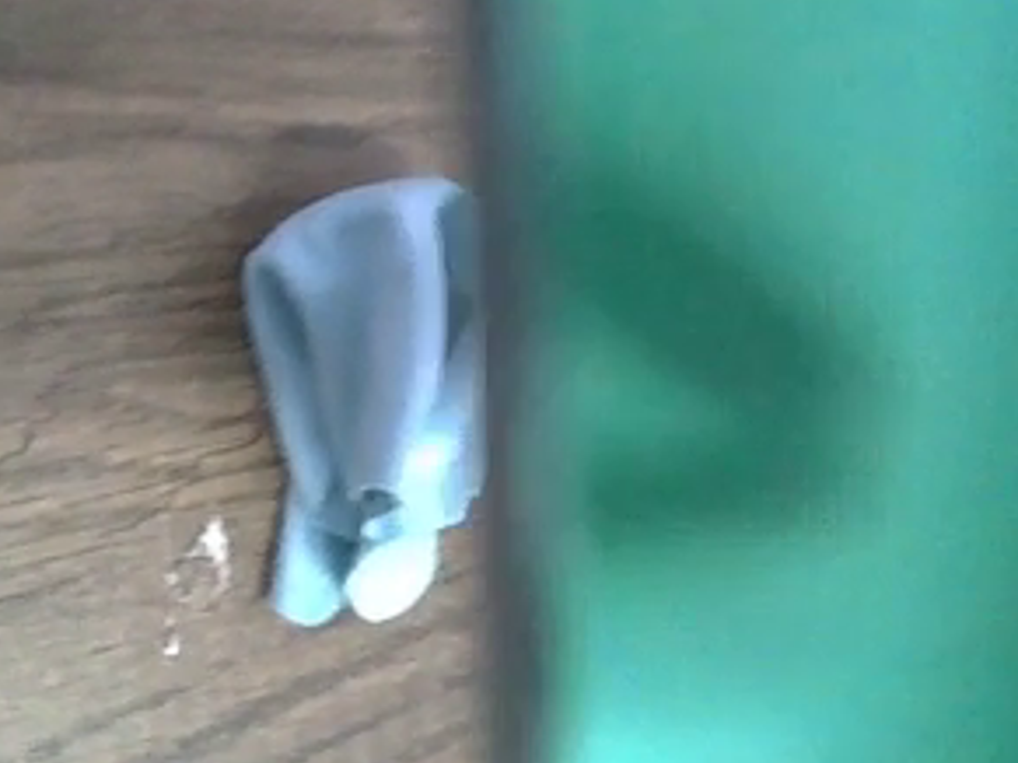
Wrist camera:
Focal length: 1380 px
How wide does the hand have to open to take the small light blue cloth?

3.9 cm

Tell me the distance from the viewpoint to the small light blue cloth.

23.5 cm

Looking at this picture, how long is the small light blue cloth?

8.1 cm

